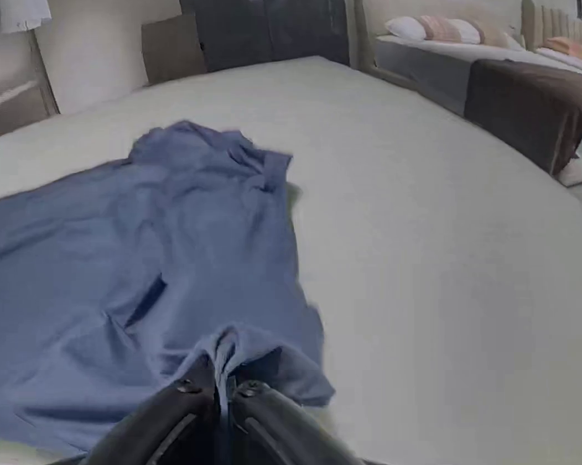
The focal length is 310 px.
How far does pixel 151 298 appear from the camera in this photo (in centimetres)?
21.8

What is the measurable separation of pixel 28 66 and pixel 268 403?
306.4cm

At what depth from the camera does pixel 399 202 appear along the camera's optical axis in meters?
0.320

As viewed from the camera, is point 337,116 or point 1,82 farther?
point 1,82

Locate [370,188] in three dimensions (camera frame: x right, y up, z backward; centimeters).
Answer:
(8.9, 4.8, -34.4)

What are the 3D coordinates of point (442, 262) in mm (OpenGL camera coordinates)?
(128, -25, -248)

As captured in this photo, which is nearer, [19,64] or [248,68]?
[248,68]

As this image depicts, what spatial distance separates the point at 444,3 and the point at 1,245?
3541 mm

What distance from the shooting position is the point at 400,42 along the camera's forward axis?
206.0 cm

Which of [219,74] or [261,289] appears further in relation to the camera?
[219,74]

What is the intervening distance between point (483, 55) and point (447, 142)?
1.595 metres

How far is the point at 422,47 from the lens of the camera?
1.825m

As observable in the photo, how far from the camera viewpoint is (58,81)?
2.052 m

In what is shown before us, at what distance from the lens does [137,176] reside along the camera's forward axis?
1.180ft

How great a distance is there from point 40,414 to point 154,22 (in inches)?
83.53

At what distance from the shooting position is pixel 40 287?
8.92 inches

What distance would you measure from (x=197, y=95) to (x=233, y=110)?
26.7cm

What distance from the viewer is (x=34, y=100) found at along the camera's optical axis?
6.021 ft

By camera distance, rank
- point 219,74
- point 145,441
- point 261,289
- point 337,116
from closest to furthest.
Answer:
point 145,441, point 261,289, point 337,116, point 219,74

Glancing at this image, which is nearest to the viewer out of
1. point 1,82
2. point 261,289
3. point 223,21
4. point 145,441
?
point 145,441

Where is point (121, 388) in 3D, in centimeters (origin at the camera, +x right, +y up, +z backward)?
(-9.3, -9.1, -14.7)

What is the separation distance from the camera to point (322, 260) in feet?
0.855

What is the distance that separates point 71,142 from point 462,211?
2.753ft
